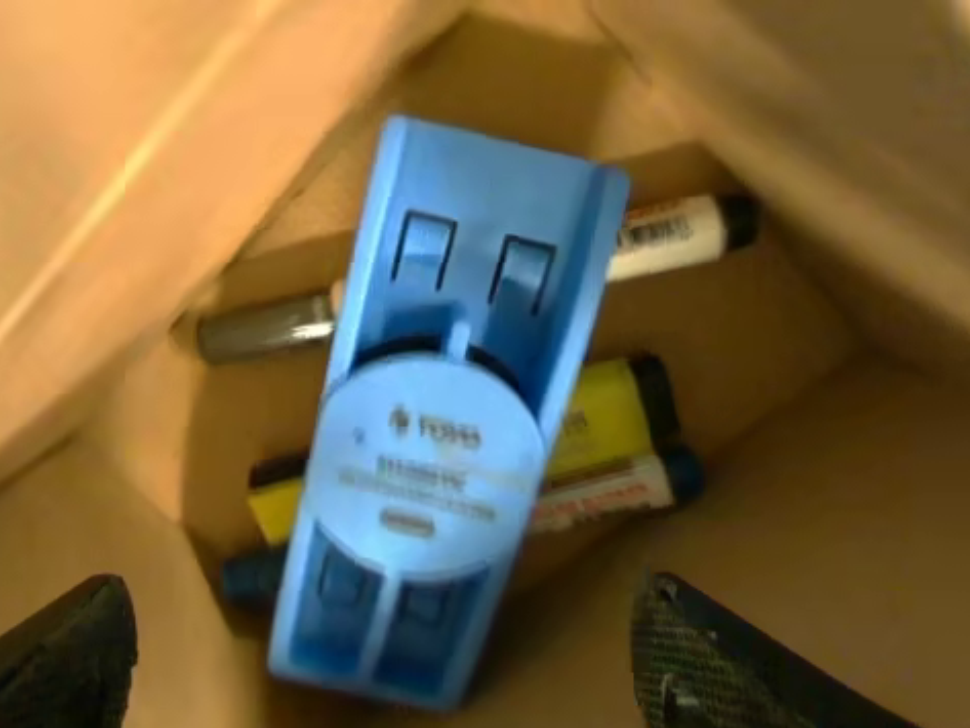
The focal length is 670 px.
After a 7 centimetres push forward along its pointing axis, is the end effector still shy of the smooth blue plastic case at (439, 472)? (yes/no) No
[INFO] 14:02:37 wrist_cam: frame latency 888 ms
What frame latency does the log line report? The log reports a frame latency of 888 ms.
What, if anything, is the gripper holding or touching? Nothing
I need to center on the smooth blue plastic case at (439, 472). Shift left or right? Pretty sure it's right.
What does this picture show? A blue plastic object with a round printed label lies across several markers inside a brown cardboard box, with two dark gripper fingers at the bottom corners.
